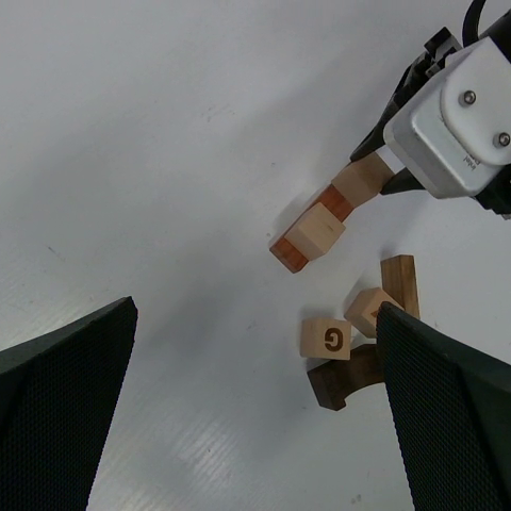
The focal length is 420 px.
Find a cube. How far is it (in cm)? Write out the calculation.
Pixel: (327, 335)
Endpoints: (302, 337), (351, 340)
Apparent span = sqrt((351 - 302)**2 + (340 - 337)**2) = 49 px
Physical span ~ 3.8 cm
Depth = focal length * physical span / apparent span = 420 * 3.8 / 49 = 32.6 cm
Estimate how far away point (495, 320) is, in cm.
40.8
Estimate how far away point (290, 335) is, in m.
0.338
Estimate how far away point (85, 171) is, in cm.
31.2
